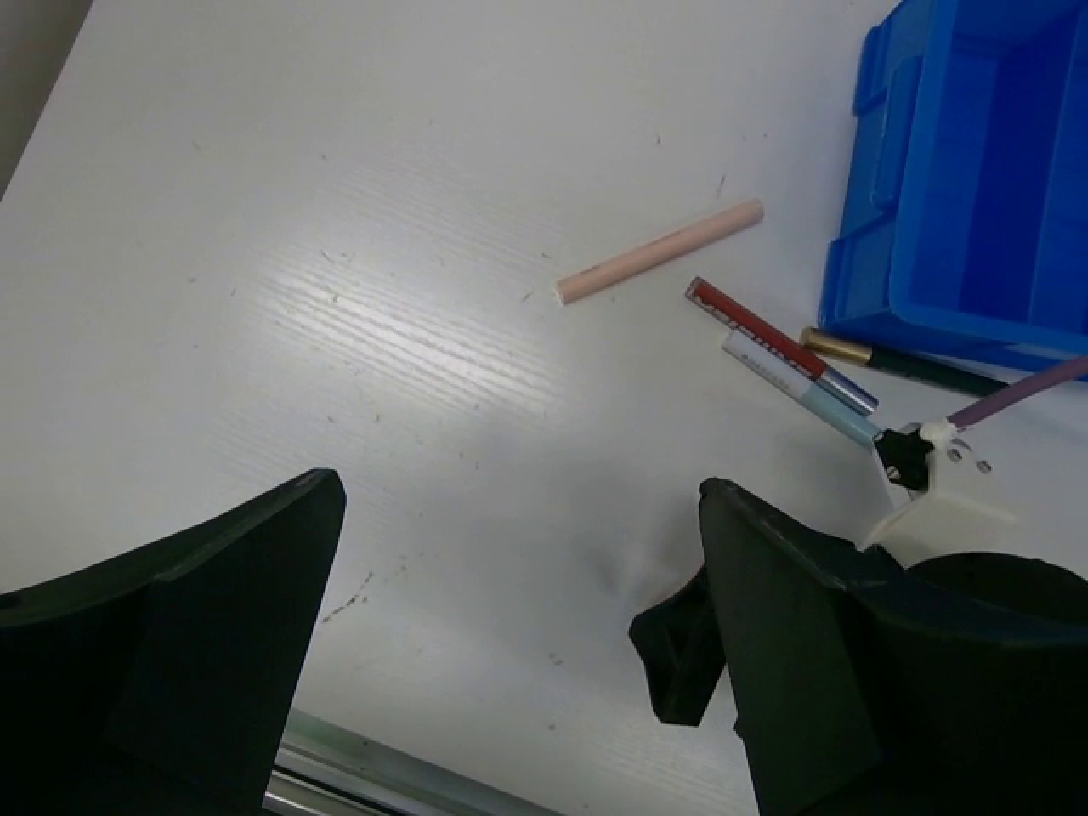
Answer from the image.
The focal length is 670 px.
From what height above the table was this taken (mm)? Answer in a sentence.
The camera is at 386mm.
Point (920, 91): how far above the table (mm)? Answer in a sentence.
Its height is 80mm.
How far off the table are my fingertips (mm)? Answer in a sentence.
The drop is 236mm.
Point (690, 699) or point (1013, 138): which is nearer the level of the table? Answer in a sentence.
Point (1013, 138) is lower.
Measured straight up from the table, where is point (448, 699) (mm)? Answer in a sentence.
It's 0mm up.
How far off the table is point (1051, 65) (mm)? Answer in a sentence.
Its height is 41mm.
